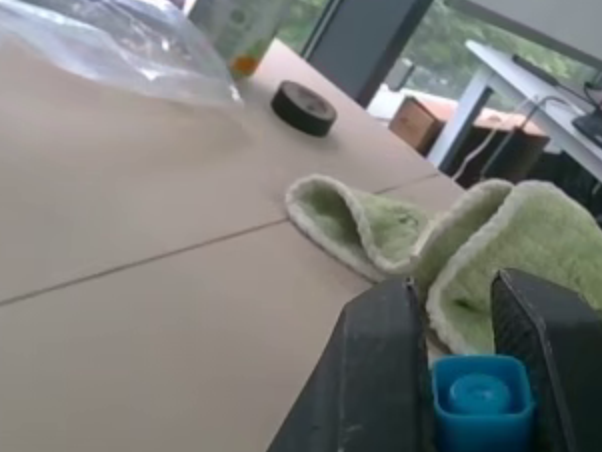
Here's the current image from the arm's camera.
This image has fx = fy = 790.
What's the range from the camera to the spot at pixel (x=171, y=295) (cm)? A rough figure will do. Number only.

35

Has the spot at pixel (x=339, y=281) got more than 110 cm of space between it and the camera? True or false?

False.

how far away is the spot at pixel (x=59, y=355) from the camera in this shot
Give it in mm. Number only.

292

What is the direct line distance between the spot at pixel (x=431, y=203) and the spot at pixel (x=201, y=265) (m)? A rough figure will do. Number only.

0.27

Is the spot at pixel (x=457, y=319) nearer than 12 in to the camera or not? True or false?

False.

